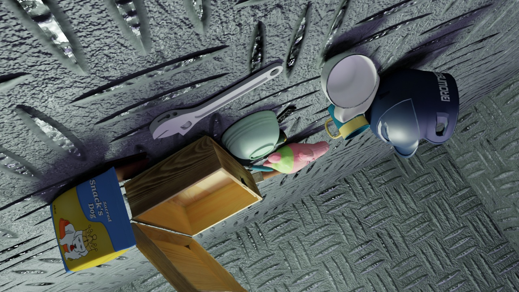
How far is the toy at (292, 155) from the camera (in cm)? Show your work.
Edge pixels: (263, 165), (329, 146)
Physical size across the line of sight ≈ 23.3 cm
Apparent size = √((329 - 263)² + (165 - 146)²) = 69 px
Focal length ≈ 370 px
Depth = focal length · physical size / apparent size = 370 · 23.3 / 69 = 124.9 cm
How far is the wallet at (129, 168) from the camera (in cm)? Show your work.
Edge pixels: (106, 165), (146, 153)
Physical size across the line of sight ≈ 8.9 cm
Apparent size = √((146 - 106)² + (165 - 153)²) = 42 px
Depth = focal length · physical size / apparent size = 370 · 8.9 / 42 = 78.4 cm
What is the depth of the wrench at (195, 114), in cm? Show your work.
Edge pixels: (150, 132), (281, 71)
Physical size across the line of sight ≈ 26.8 cm
Apparent size = √((281 - 150)² + (132 - 71)²) = 145 px
Depth = focal length · physical size / apparent size = 370 · 26.8 / 145 = 68.4 cm
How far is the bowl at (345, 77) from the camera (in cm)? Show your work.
Edge pixels: (320, 78), (377, 78)
Physical size across the line of sight ≈ 11.8 cm
Apparent size = 377 - 320 = 57 px
Depth = focal length · physical size / apparent size = 370 · 11.8 / 57 = 76.6 cm
